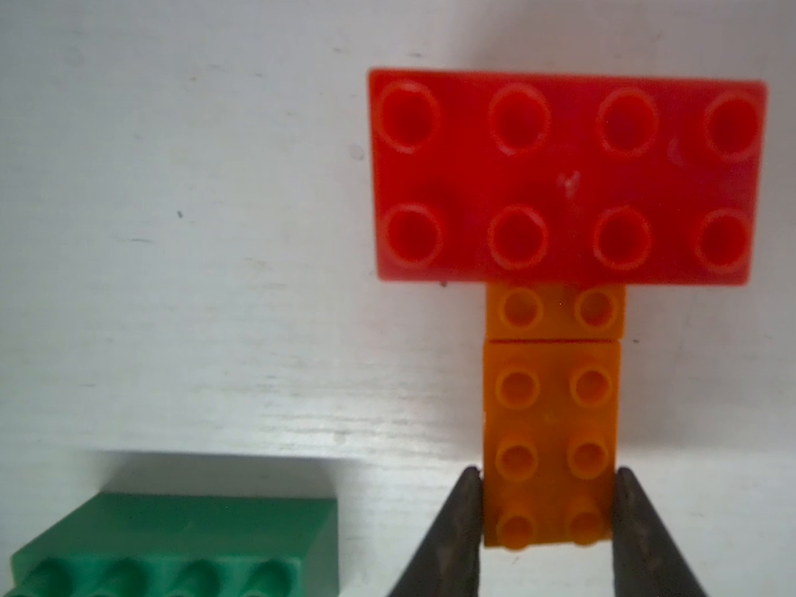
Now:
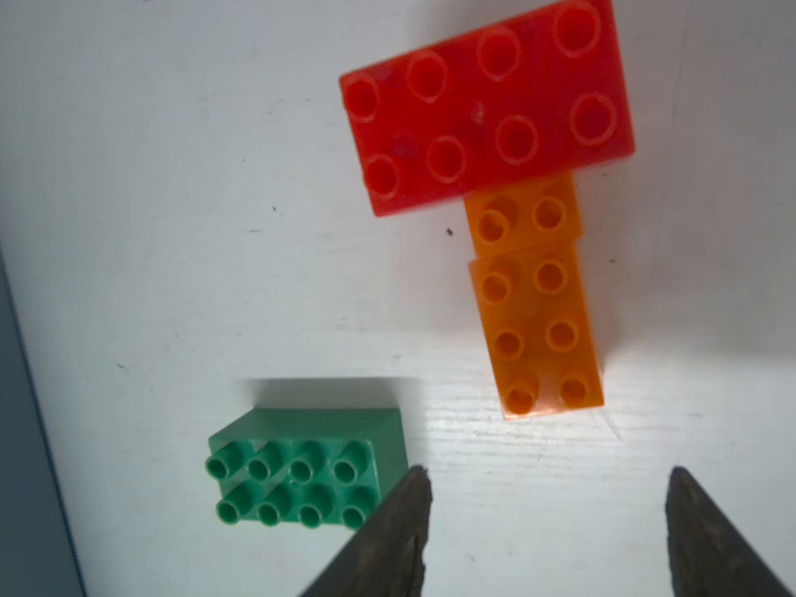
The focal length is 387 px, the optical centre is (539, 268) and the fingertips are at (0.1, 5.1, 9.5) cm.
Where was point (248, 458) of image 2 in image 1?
[84, 590]
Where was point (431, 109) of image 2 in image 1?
[508, 163]
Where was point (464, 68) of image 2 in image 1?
[572, 124]
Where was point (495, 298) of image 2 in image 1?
[515, 399]
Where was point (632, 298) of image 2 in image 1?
[650, 384]
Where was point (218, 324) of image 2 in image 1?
[53, 367]
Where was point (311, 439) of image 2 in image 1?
[202, 558]
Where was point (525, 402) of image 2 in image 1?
[523, 534]
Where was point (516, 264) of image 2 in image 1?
[550, 362]
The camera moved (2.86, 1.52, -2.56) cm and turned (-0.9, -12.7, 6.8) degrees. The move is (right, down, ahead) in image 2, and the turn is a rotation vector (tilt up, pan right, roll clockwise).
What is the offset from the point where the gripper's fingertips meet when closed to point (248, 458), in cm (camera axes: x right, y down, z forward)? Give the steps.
In image 1: (84, 590)
Lens distortion: small
Corrected for the turn = (84, 590) rotated by (0.9, 12.7, -6.8) degrees = (282, 560)
Disparity in y = 560 - 458 = 102 px
Pixels from centre = 560 - 268 = 292 px
Depth = (focal length * move down - pixels from centre * move ahead) / disparity = (387 * 1.52 - 292 * (-2.56)) / 102 = (588.24 - (-747.52)) / 102 = 1335.76 / 102 = 13.1 cm
Right of the camera ≈ -9.9 cm
Down from the camera ≈ 6.0 cm
From the fingertips = (right, down, depth) - fingertips = (-9.9, 6.0, 13.1) - (0.1, 5.1, 9.5) = (-10.0, 0.9, 3.6) cm
Would closing now pinch that exact spot? no
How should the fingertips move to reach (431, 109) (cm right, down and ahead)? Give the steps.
In image 1: (508, 163)
Lens distortion: small
Corrected for the turn = (508, 163) rotated by (0.9, 12.7, -6.8) degrees = (581, 155)
Disparity in x = 581 - 431 = 150 px
Pixels from centre = 581 - 539 = 42 px
Depth = (focal length * move right - pixels from centre * move ahead) / disparity = (387 * 2.86 - 42 * (-2.56)) / 150 = (1106.82 - (-107.52)) / 150 = 1214.34 / 150 = 8.1 cm
Right of the camera ≈ -2.3 cm
Down from the camera ≈ -3.1 cm
From the fingertips = (right, down, depth) - fingertips = (-2.3, -3.1, 8.1) - (0.1, 5.1, 9.5) = (-2.4, -8.2, -1.4) cm
Would closing now pinch that exact spot? no
